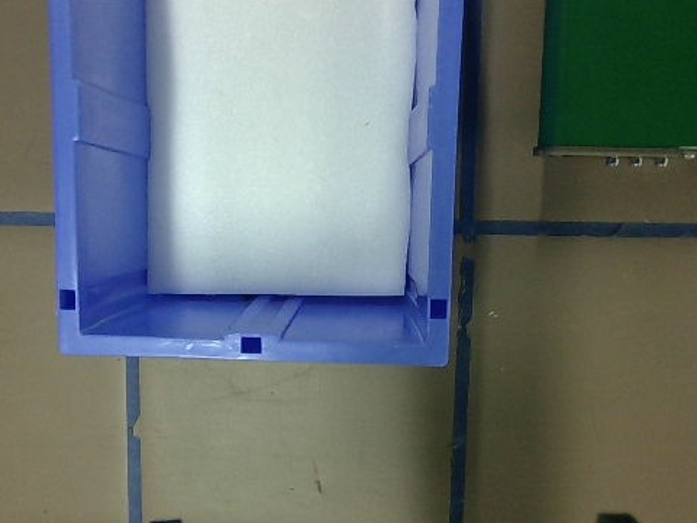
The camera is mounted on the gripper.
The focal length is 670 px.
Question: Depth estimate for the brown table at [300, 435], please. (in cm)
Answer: around 48.8 centimeters

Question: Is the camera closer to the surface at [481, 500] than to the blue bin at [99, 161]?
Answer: no

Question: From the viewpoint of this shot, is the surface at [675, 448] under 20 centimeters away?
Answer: no

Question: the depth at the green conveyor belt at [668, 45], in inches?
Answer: around 15.3 inches

